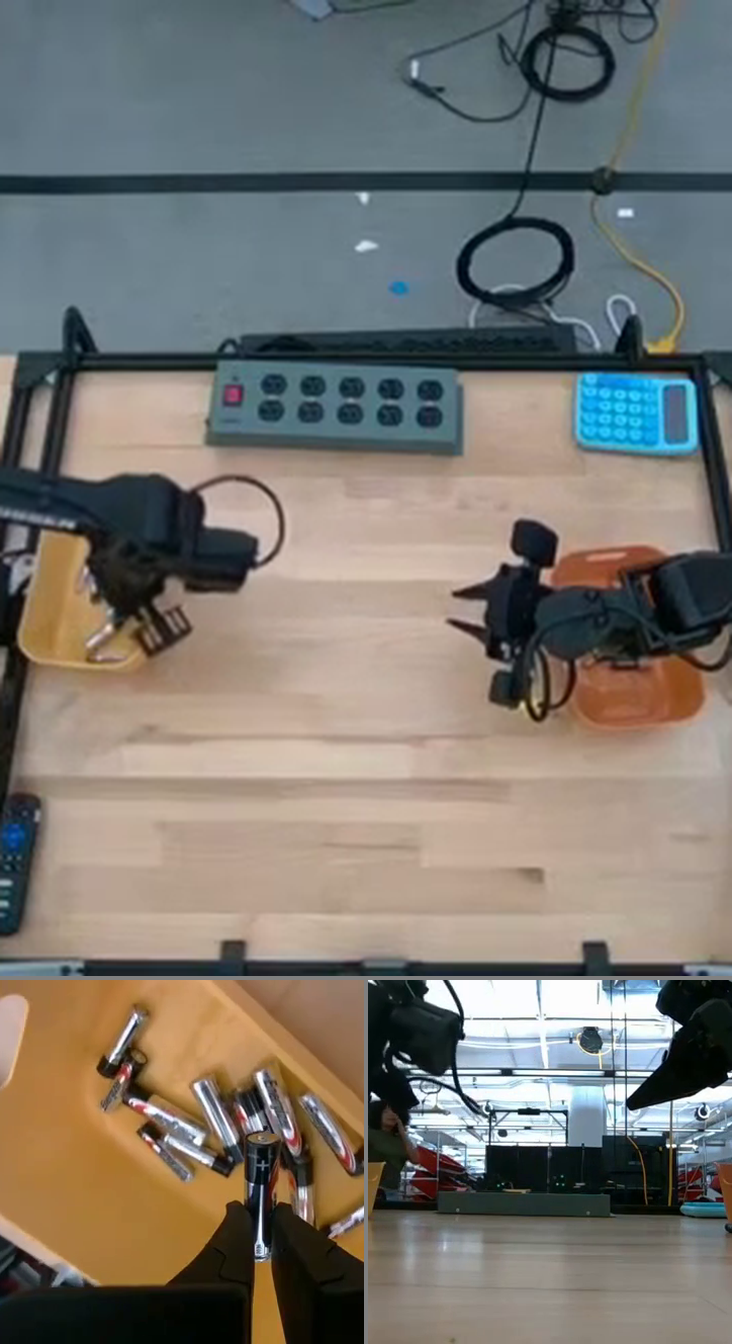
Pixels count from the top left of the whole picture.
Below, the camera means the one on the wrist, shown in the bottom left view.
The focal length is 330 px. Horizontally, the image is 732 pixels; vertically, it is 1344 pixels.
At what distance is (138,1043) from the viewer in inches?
7.01

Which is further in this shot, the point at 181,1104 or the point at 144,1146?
the point at 144,1146

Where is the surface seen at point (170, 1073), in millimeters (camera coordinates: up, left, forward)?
(48, 6, 179)

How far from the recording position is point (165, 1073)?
0.593 ft

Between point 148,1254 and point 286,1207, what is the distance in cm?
11.2

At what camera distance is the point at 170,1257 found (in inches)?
7.69

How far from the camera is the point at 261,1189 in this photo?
0.097 m

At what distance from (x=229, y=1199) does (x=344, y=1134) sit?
7.9cm

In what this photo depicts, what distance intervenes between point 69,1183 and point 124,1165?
0.109 ft

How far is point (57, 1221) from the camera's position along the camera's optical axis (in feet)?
0.590

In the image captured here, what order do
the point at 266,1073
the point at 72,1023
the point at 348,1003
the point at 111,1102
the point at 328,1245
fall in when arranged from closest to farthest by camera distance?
the point at 328,1245 → the point at 348,1003 → the point at 266,1073 → the point at 72,1023 → the point at 111,1102

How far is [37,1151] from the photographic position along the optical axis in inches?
7.49

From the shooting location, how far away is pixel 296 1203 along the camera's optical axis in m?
0.178

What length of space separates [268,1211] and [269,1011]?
0.314 ft

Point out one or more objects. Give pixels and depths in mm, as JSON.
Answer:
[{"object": "thin dark battery", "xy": [259, 1167], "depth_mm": 96}]

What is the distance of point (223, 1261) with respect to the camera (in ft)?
0.218

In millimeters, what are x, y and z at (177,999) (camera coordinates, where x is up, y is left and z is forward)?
(77, 2, 158)

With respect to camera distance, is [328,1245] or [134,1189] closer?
[328,1245]
